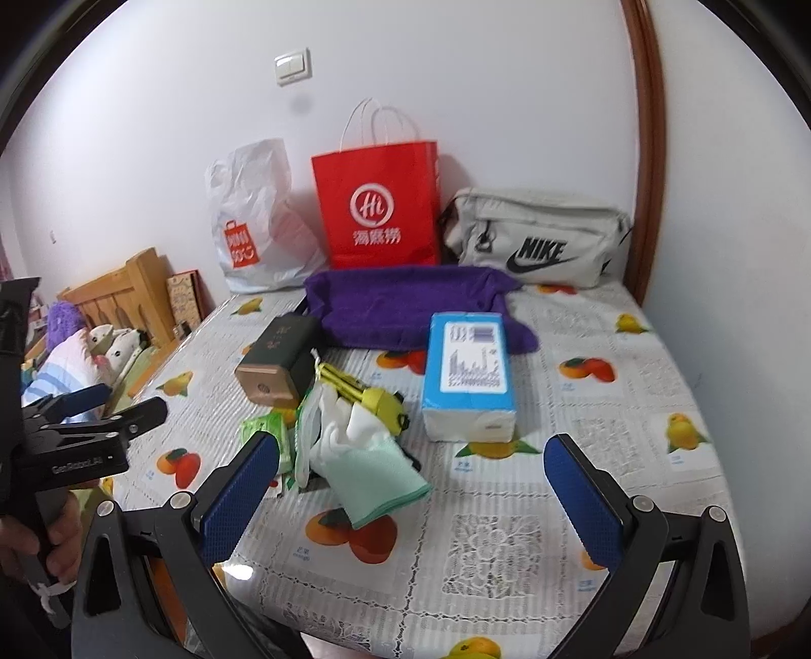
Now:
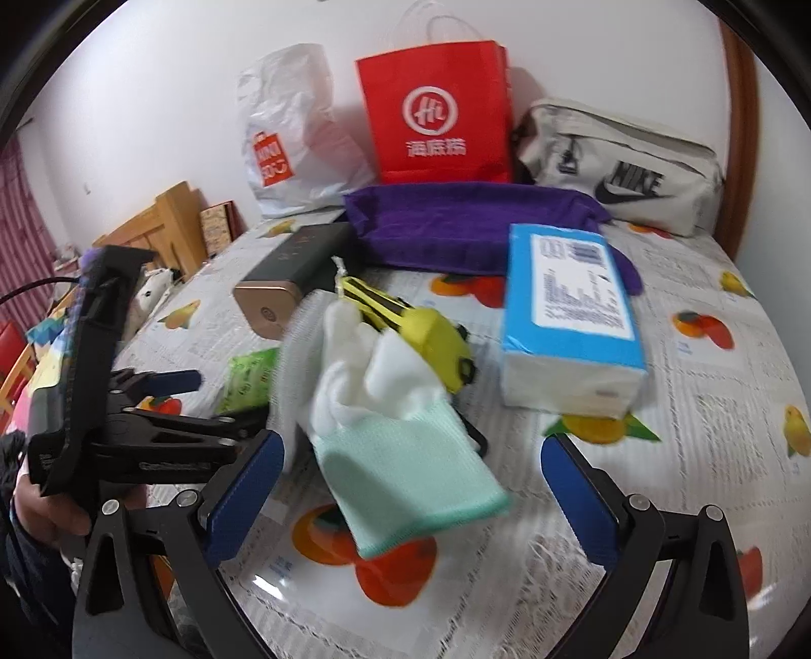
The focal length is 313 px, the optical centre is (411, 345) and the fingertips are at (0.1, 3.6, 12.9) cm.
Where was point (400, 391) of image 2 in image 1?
[366, 435]
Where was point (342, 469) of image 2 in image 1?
[338, 478]
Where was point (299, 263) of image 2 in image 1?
[285, 352]
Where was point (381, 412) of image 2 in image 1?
[356, 446]
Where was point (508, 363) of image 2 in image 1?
[426, 415]
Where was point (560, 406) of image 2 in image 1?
[467, 438]
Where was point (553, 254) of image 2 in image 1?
[459, 339]
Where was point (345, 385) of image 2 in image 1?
[336, 434]
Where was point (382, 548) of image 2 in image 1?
[365, 520]
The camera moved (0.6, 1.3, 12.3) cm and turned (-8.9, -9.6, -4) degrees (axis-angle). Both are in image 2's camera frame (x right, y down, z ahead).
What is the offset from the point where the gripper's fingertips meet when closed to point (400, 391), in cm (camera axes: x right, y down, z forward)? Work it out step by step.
In image 1: (366, 435)
Lens distortion: too large to triangulate
Depth by eye ≈ 13.6 cm
Right of the camera = (x − centre x) × depth / focal length = (400 − 411) × 13.6 / 313 = -0.5 cm
Down from the camera = (y − centre y) × depth / focal length = (391 − 345) × 13.6 / 313 = 2.0 cm
From the fingertips = (right, down, depth) − fingertips = (-0.5, 2.0, 13.6) − (0.1, 3.6, 12.9) = (-0.6, -1.6, 0.7) cm
Between the fingers? maybe
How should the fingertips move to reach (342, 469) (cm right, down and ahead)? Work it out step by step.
In image 1: (338, 478)
Lens distortion: too large to triangulate
Depth by eye ≈ 12.4 cm
Right of the camera ≈ -3.0 cm
Down from the camera ≈ 5.3 cm
From the fingertips = (right, down, depth) − fingertips = (-3.0, 5.3, 12.4) − (0.1, 3.6, 12.9) = (-3.1, 1.7, -0.5) cm
Between the fingers? maybe
